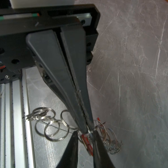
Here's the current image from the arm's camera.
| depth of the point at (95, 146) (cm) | 7.3 |
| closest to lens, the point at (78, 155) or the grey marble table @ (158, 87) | point at (78, 155) |
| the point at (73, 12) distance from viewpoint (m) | 0.087 |
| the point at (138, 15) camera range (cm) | 42.2 |
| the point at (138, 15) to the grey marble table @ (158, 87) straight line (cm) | 33.5 |
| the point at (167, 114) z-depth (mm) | 252 |
